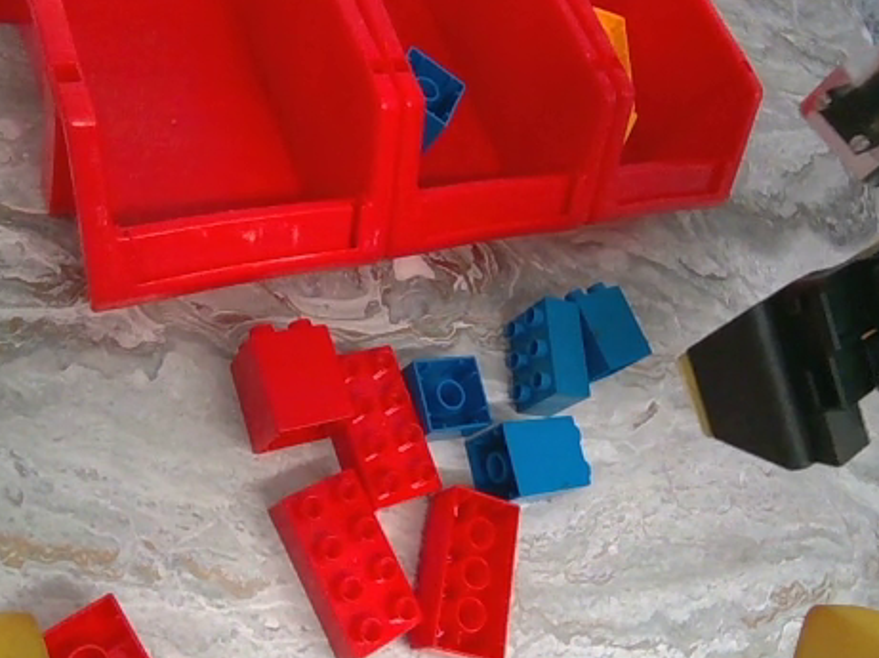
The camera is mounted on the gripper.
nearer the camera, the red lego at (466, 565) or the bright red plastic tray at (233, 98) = The red lego
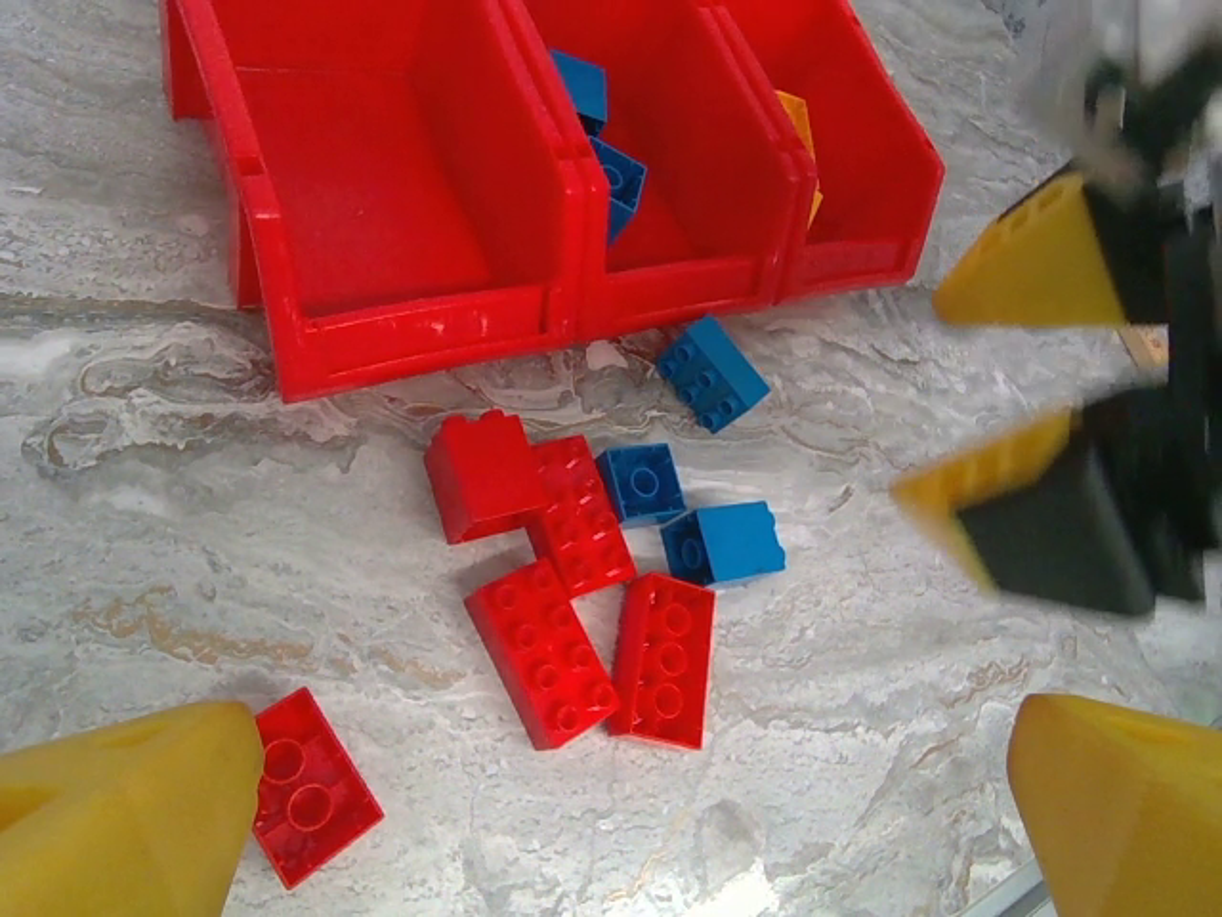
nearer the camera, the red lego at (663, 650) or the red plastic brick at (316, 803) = The red plastic brick
